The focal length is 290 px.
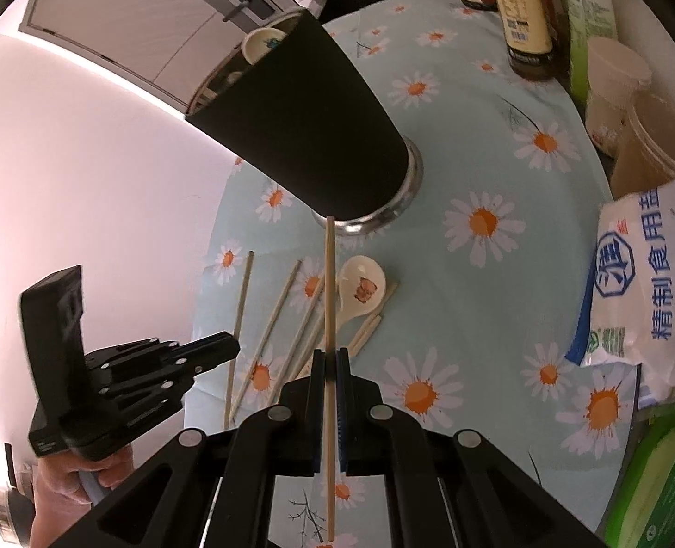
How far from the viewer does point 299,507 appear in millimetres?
192

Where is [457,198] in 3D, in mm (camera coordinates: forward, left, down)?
(206, -95, -60)

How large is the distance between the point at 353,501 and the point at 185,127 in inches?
71.36

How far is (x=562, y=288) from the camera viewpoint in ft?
0.475

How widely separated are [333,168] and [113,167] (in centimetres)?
145.8

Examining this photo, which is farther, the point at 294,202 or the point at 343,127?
the point at 294,202

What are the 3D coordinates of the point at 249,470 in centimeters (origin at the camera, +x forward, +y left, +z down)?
(5.3, 2.1, 4.6)

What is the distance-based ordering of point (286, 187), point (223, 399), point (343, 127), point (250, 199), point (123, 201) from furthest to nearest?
point (123, 201) → point (250, 199) → point (223, 399) → point (286, 187) → point (343, 127)

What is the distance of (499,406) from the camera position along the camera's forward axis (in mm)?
147

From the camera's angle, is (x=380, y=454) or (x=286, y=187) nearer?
(x=380, y=454)

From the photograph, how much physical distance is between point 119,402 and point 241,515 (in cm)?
14.4

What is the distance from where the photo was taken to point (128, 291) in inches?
44.27

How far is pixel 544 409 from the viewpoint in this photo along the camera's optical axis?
129mm

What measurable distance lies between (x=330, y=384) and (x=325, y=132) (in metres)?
0.140

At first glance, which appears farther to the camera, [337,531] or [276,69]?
[337,531]

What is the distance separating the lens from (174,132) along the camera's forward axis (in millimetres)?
1283

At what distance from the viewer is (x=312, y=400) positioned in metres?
0.085

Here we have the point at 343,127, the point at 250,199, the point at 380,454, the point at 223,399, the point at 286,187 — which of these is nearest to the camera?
the point at 380,454

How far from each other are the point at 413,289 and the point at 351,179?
92 millimetres

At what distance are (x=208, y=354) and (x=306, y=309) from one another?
9.8 cm

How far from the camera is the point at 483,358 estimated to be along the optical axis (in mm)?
164

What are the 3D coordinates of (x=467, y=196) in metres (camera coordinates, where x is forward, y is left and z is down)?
(0.201, -0.102, -0.061)

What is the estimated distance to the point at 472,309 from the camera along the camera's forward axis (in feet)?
0.583
